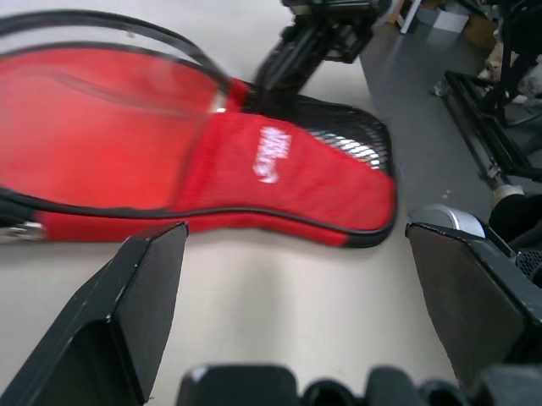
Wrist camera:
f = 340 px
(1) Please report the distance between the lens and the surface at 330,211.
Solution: Roughly 0.194 m.
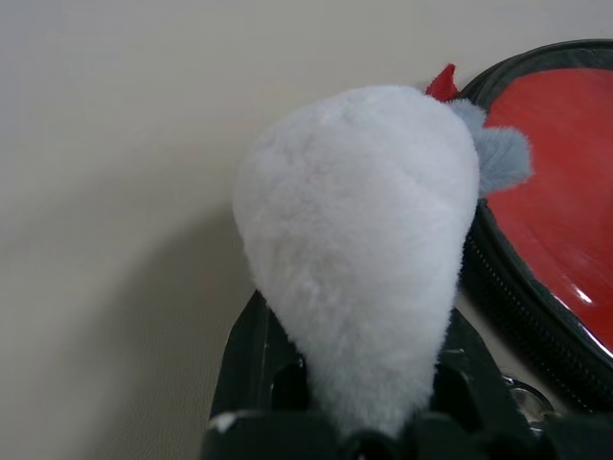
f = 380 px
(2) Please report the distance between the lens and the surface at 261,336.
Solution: Roughly 0.062 m.
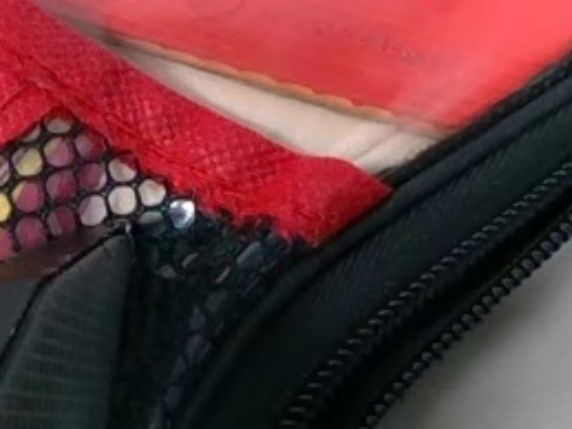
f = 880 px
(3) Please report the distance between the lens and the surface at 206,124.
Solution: Roughly 0.102 m.
